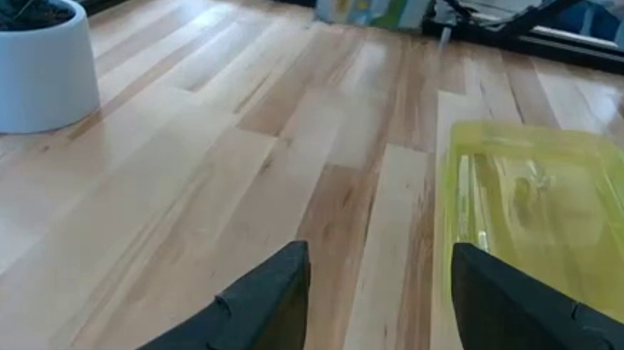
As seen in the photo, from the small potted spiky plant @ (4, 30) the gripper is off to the right.
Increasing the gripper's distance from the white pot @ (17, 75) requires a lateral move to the right.
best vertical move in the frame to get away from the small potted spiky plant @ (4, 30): down
